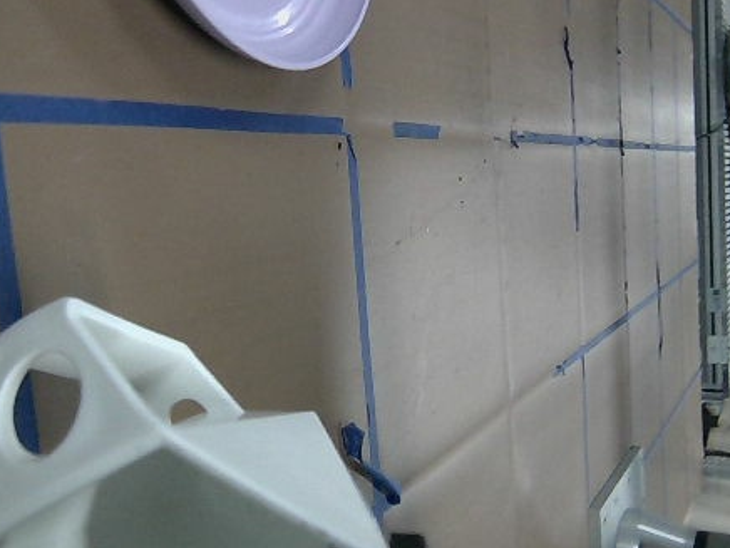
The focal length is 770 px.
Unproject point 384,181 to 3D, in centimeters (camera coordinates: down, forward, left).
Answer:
(-5.9, 49.6, -1.2)

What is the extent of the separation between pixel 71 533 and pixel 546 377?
0.673 metres

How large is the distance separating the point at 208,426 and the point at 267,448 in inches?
0.57

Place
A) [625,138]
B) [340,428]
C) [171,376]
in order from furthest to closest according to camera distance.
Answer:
[625,138]
[340,428]
[171,376]

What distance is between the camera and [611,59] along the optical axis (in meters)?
1.040

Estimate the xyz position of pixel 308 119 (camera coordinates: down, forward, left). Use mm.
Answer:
(-84, 423, 31)

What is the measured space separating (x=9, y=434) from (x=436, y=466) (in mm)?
420

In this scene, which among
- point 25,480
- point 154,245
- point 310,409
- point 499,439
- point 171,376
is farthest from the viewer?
point 499,439

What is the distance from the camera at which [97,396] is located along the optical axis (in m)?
0.159

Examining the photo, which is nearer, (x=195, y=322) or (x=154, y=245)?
(x=154, y=245)

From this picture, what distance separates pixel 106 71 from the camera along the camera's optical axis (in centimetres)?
30.0

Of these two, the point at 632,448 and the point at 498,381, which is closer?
the point at 498,381

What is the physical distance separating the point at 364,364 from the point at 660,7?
3.698 feet

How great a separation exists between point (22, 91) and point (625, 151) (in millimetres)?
973

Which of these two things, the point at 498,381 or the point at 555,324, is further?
the point at 555,324

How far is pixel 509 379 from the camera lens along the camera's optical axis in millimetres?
695

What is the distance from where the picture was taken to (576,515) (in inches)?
34.52

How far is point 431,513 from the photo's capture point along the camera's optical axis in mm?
550

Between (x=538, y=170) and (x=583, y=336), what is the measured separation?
0.236 meters

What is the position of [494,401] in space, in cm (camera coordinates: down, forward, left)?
(10.8, 66.1, -11.0)

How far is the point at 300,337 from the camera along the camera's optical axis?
41.3 cm

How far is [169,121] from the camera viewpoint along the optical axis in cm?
33.0

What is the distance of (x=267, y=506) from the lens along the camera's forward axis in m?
0.145
